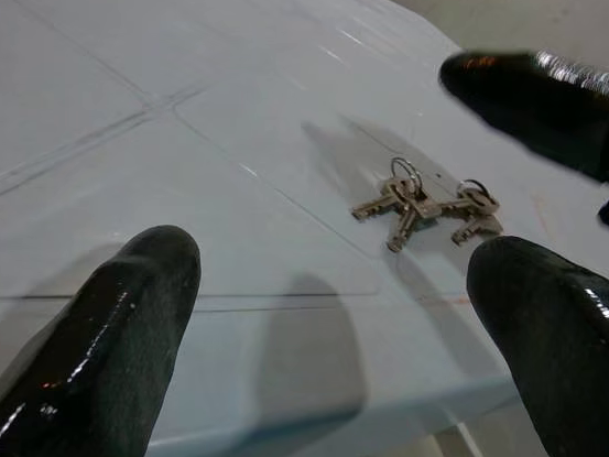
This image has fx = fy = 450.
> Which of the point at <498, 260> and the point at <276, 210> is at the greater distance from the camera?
The point at <276, 210>.
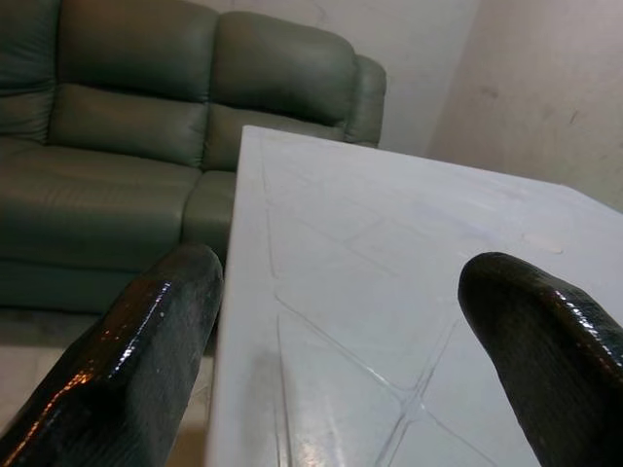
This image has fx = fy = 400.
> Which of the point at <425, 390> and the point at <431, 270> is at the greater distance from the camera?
The point at <431, 270>.
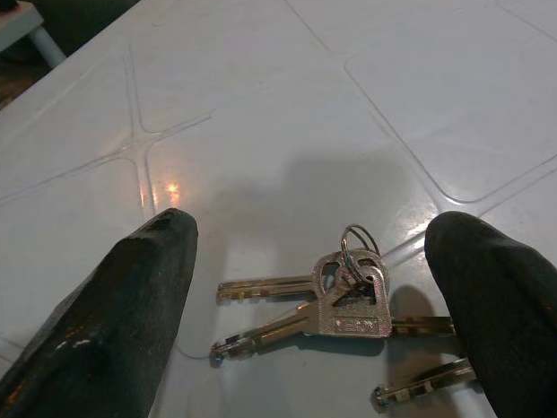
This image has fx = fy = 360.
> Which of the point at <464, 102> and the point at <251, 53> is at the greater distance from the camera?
The point at <251, 53>.
